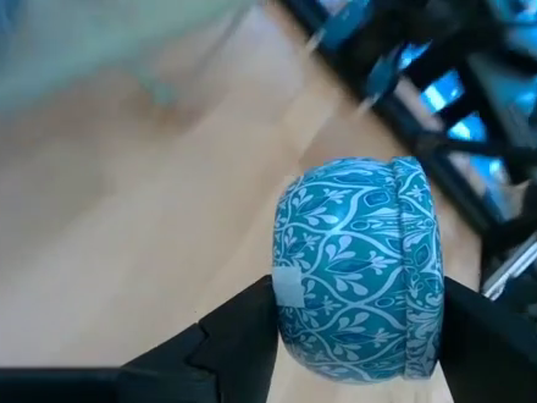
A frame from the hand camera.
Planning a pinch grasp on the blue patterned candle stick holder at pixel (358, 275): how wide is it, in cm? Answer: roughly 3.8 centimeters
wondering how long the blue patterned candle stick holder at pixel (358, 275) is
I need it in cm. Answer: Roughly 5.5 centimeters at its longest.
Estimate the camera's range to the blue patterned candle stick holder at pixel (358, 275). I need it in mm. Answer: Depth: 85 millimeters.
